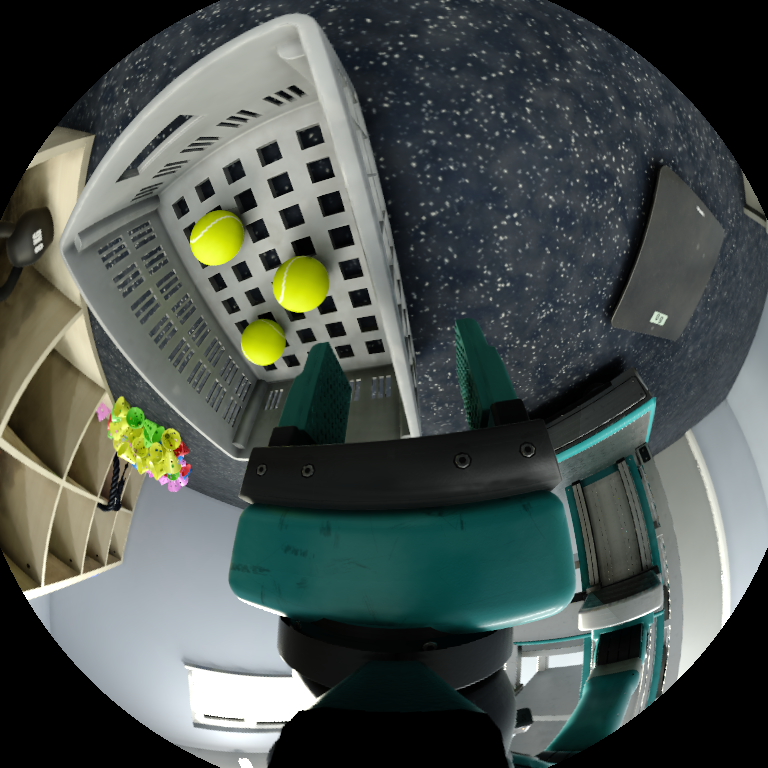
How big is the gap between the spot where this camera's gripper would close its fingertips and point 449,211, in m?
0.219

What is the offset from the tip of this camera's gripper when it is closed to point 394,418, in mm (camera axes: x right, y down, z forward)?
(7, 59, 202)

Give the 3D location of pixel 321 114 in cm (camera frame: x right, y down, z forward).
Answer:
(-6.2, -26.6, 13.9)

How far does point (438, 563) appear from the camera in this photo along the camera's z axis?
0.044m

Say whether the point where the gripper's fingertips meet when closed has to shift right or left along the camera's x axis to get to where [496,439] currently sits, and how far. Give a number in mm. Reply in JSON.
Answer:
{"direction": "right", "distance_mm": 23}

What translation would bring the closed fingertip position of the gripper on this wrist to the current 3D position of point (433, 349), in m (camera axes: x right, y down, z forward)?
(0.071, -0.041, 0.260)

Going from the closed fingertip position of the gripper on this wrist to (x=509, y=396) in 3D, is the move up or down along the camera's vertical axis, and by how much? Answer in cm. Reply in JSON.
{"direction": "down", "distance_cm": 1.8}

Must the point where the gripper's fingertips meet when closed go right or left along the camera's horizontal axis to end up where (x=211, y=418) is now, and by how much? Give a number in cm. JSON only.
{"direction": "left", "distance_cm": 25.8}

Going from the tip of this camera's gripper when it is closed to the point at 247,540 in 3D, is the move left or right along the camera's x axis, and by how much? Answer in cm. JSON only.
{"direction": "left", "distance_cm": 4.6}

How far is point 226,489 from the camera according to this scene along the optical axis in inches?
46.46

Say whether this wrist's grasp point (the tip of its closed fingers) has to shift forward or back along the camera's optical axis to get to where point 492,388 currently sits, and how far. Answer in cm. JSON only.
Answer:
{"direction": "back", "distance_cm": 5.1}

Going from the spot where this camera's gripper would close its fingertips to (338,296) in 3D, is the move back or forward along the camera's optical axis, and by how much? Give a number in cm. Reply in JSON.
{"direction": "forward", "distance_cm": 18.0}

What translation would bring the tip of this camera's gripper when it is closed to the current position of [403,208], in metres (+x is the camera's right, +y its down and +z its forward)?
(0.015, -0.182, 0.103)

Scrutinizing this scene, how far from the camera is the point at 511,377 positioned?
1.417 ft

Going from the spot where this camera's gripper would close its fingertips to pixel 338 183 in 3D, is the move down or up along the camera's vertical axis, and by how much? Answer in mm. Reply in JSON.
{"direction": "up", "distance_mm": 196}

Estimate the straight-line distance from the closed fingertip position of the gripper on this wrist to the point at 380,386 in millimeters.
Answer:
330

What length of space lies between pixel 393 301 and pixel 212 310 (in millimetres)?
328

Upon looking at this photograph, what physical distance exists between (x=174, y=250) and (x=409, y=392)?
0.369 metres

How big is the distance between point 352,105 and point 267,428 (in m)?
0.415

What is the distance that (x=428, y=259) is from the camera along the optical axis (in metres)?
0.280
